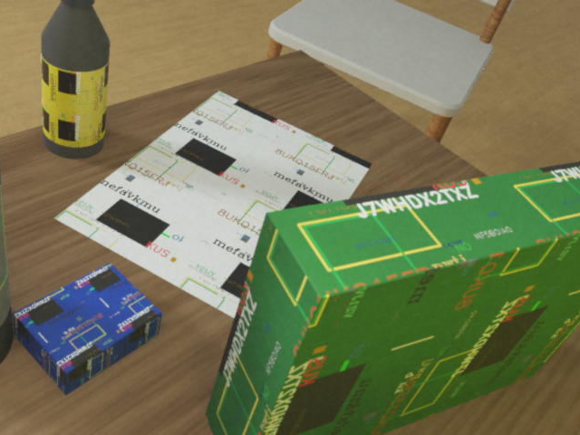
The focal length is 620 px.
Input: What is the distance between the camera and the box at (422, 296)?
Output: Roughly 328 mm
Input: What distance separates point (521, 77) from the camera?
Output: Roughly 2568 mm
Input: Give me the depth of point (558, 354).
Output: Roughly 578 mm
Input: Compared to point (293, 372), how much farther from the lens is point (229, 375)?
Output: Roughly 70 mm
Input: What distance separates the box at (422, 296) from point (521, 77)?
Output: Roughly 2483 mm
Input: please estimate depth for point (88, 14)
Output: Roughly 531 mm
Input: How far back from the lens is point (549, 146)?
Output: Roughly 2191 mm
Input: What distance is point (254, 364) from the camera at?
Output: Roughly 354 mm
